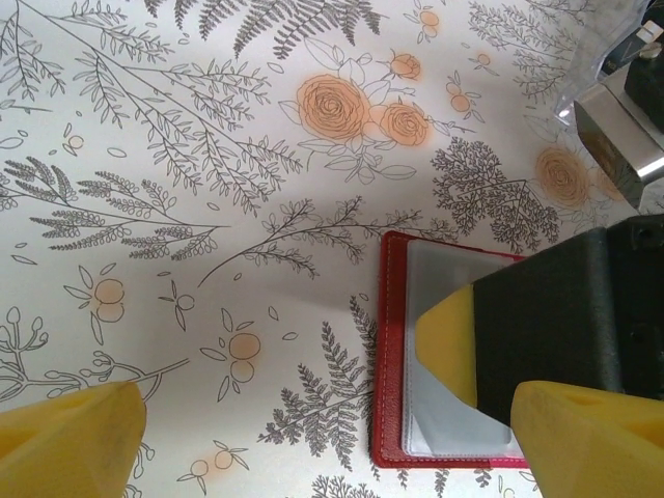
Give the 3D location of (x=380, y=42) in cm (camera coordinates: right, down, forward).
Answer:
(2.6, -12.2, 23.5)

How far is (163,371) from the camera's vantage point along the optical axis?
15.8 centimetres

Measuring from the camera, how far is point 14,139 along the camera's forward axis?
6.54 inches

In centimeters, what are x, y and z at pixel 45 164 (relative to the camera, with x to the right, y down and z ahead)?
(-12.1, -3.6, 16.7)

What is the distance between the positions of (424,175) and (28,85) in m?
0.189

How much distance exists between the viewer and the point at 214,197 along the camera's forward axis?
183 millimetres

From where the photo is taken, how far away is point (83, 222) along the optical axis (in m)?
0.165

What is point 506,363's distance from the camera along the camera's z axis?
0.109 metres

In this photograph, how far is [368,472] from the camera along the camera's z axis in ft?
0.554

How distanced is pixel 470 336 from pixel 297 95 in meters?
0.152

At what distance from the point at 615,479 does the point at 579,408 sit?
0.012 meters

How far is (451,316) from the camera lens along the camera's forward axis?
0.408ft

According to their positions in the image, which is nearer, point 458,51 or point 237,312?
point 237,312

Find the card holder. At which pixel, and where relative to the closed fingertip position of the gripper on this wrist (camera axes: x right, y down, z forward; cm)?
(388, 342), offset (2.2, 0.8, 8.8)

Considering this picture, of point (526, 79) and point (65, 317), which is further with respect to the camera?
point (526, 79)

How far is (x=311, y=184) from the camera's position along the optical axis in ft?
0.650

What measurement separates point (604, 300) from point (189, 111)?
7.15 inches

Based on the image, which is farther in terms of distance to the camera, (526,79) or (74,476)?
(526,79)
